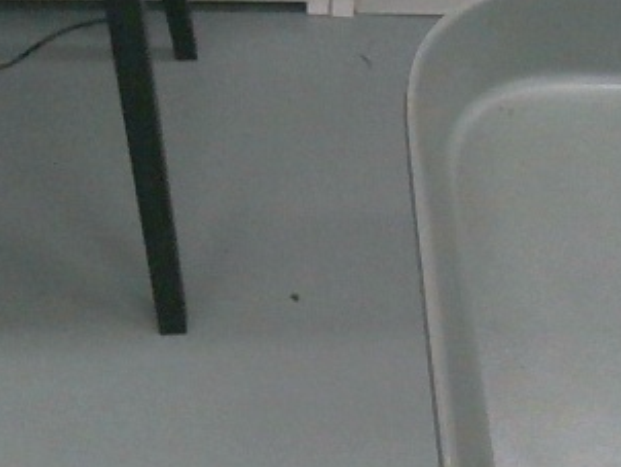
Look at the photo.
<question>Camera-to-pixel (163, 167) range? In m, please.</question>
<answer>~0.985 meters.</answer>
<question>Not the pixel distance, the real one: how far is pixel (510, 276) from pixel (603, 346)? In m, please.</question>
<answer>~0.018 meters.</answer>
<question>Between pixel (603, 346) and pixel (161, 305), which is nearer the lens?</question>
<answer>Pixel (603, 346).</answer>
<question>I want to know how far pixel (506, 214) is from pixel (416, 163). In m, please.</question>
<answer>~0.017 meters.</answer>
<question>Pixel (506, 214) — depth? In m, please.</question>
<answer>~0.132 meters.</answer>
